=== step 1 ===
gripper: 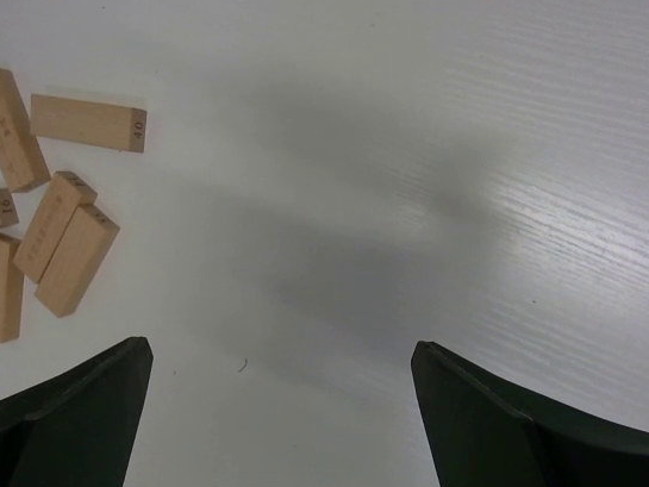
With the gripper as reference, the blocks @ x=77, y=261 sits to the left.
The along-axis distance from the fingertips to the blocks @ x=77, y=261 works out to 5 in.
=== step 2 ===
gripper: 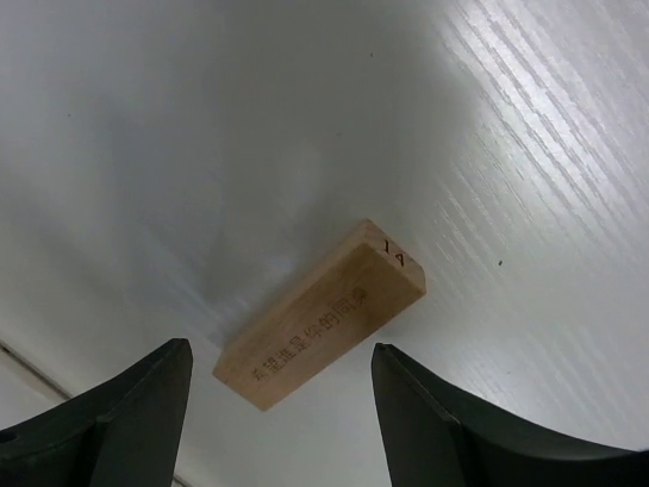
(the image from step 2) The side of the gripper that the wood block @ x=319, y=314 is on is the right.
